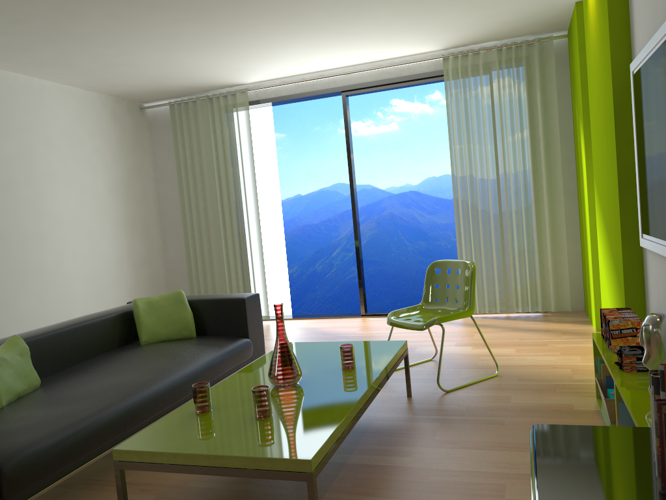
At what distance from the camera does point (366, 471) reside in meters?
2.58

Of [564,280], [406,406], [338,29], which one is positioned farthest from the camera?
[564,280]

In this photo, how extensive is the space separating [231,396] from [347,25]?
3178 mm

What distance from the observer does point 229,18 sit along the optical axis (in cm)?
421

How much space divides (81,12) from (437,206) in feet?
29.8

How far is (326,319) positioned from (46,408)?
3.82 m

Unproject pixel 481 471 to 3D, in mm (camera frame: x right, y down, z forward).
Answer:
(637, 949, 2472)

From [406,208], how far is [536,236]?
22.2ft

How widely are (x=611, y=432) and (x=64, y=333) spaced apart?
3.10 m

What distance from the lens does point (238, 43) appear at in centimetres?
481

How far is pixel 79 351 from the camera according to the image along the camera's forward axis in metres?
3.58

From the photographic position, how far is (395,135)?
1214 centimetres

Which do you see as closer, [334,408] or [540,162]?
[334,408]

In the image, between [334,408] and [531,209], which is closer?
[334,408]

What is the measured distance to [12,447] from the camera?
89.0 inches

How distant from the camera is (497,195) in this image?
18.3 feet

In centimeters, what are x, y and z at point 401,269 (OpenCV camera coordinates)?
(147, 41, 1234)

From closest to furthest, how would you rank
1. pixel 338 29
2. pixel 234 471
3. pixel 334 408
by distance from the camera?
pixel 234 471
pixel 334 408
pixel 338 29

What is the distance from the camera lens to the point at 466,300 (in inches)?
151

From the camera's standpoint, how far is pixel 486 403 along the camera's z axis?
3.28 m

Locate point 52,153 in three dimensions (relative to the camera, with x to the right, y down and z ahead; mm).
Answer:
(-2639, -902, 5423)

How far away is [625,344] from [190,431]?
6.59 feet

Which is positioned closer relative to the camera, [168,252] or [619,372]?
[619,372]
